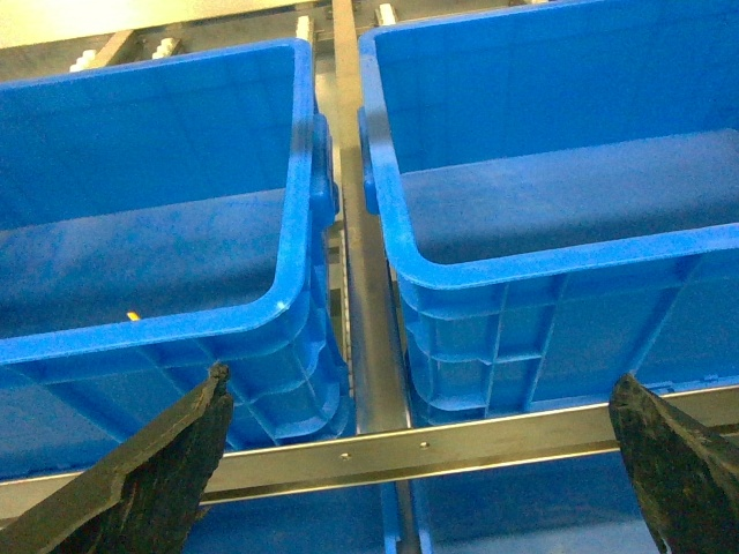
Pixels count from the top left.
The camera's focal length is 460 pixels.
Of the spot at <524, 74> and the metal rail near <381, 450>, the camera is closer to the metal rail near <381, 450>.
The spot at <584, 225> is more remote from the camera than the spot at <500, 307> by 9.0 inches.
Measured from the camera, the spot at <71, 376> is 9.2 inches away.
